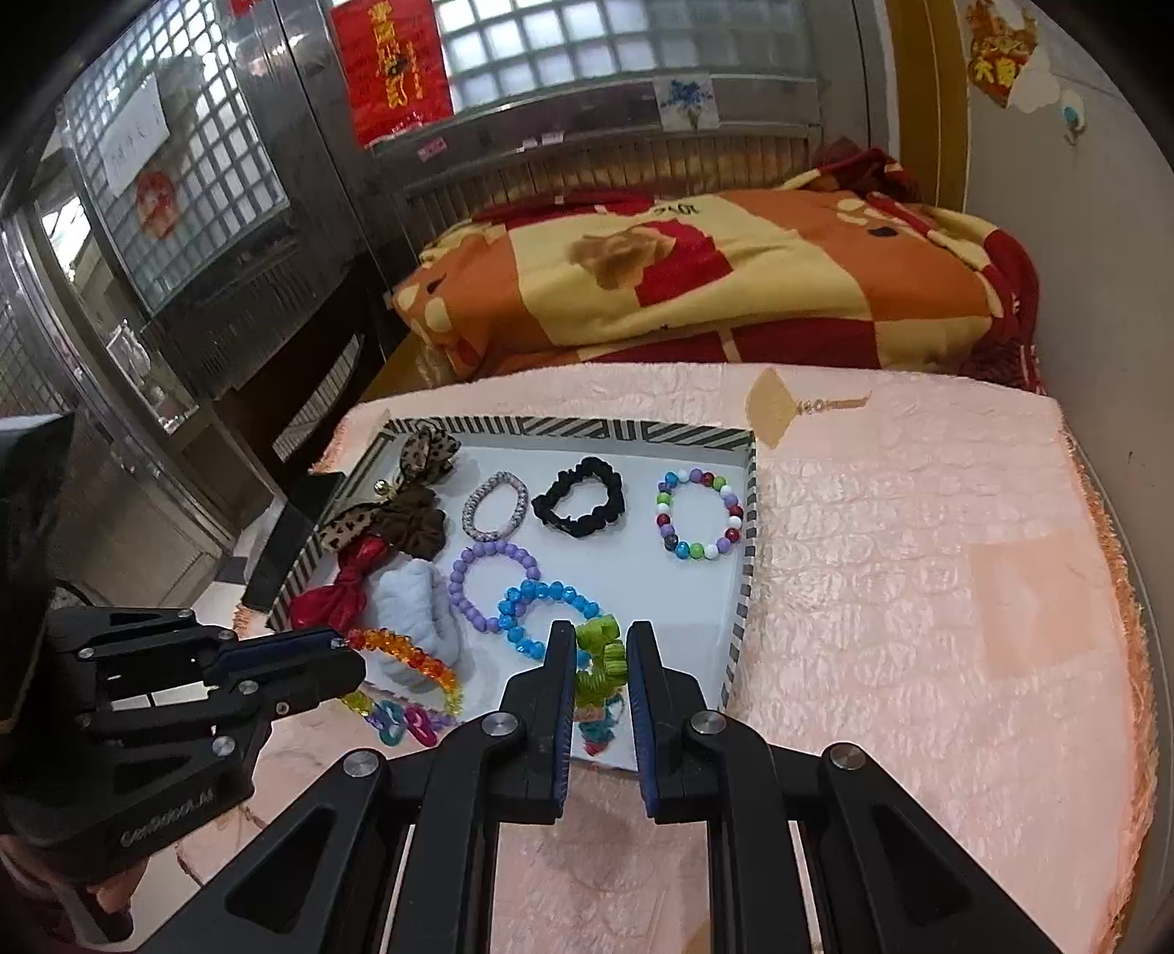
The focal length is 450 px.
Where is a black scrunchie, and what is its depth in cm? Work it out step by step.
Pixel: (596, 468)
Edge pixels: (542, 522), (621, 478)
Apparent size = √((621 − 542)² + (522 − 478)²) = 90 px
Physical size ≈ 6.3 cm
Distance = focal length × physical size ÷ apparent size = 450 × 6.3 ÷ 90 = 31.5 cm
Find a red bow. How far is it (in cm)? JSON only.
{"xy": [336, 604], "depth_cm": 29.1}
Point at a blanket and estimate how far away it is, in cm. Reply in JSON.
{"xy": [833, 269], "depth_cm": 28.2}
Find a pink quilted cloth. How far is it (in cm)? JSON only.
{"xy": [935, 617], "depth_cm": 21.9}
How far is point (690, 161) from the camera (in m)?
0.467
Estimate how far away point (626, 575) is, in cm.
28.5
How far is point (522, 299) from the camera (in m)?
0.352
